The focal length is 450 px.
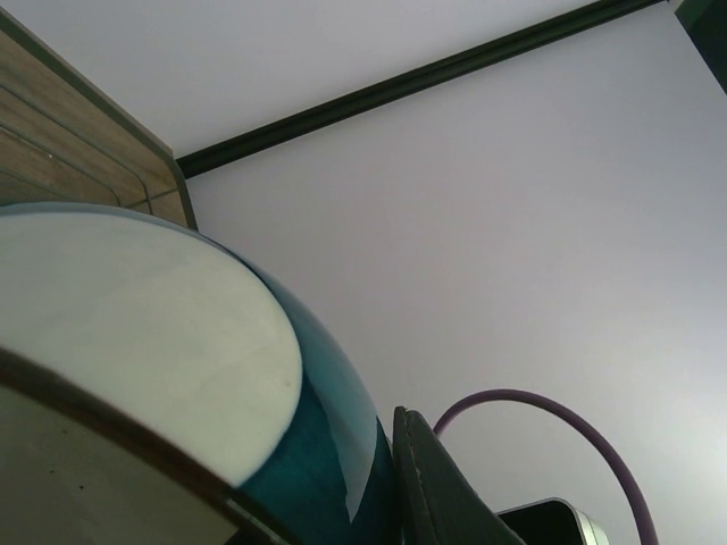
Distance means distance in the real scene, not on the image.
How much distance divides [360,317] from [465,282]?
7.17 inches

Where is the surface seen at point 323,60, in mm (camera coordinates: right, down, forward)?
(-71, -339, 695)

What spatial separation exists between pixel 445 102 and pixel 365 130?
15.4 centimetres

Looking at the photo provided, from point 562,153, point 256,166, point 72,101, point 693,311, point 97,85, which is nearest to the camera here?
point 72,101

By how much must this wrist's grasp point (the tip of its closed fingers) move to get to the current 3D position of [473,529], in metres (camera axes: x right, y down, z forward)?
(0.012, -0.005, -0.044)

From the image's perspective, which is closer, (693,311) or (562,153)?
(693,311)

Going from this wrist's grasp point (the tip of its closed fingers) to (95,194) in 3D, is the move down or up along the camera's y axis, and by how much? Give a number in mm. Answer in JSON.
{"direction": "up", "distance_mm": 128}

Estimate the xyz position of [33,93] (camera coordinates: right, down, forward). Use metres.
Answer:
(-0.346, -0.189, 0.456)

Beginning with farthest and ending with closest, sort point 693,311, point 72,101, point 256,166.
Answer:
1. point 256,166
2. point 693,311
3. point 72,101

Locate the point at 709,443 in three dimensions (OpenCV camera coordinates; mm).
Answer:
(500, 245, 645)

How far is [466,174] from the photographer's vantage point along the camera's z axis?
0.772m

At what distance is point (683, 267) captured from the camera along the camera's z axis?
701mm

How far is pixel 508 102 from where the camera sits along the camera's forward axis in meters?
0.792

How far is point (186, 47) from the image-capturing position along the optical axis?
58.3 centimetres

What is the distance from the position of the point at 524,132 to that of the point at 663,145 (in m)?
0.233

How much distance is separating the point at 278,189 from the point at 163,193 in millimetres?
201

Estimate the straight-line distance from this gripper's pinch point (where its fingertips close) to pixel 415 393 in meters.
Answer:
0.636

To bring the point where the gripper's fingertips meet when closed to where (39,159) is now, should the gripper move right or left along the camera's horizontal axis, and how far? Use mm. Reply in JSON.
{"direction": "left", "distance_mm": 320}

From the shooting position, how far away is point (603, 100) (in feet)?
2.548

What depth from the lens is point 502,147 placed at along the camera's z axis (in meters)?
0.776

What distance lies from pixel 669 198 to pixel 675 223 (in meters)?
0.044

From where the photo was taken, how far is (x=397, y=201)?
775 mm

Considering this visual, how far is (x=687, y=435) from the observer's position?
650 millimetres

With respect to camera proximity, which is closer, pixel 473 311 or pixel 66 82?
pixel 66 82

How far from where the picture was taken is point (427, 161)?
78.4 centimetres

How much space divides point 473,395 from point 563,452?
0.170 m

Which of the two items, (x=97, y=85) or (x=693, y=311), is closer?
(x=97, y=85)
